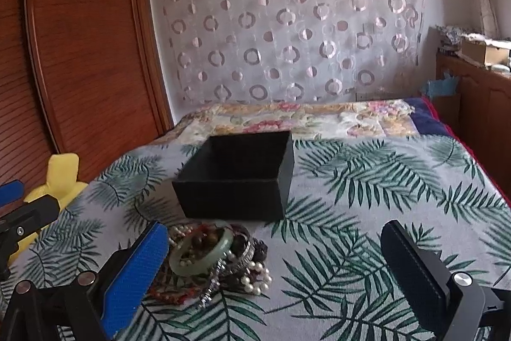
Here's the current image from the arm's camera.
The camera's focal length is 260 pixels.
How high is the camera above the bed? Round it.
8 inches.
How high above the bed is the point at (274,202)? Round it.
1 inch.
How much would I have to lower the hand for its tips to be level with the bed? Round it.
4 inches.
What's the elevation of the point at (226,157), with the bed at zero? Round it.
1 inch.
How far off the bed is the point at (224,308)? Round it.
0 inches.
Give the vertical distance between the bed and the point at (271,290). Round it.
0 inches.
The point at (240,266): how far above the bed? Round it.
1 inch.
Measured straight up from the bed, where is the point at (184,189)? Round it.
2 inches.
